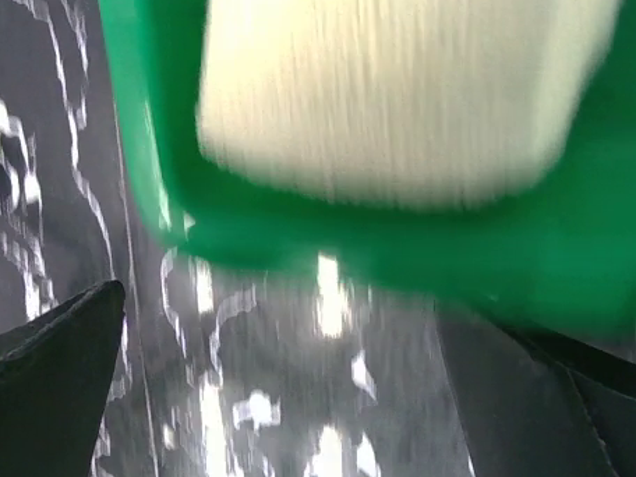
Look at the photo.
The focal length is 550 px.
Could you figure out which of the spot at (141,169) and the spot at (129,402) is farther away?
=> the spot at (129,402)
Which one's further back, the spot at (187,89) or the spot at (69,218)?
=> the spot at (69,218)
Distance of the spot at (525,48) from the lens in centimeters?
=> 7.2 cm
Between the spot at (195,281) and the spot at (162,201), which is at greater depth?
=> the spot at (195,281)
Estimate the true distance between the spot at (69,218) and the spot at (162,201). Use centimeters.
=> 12.6 cm
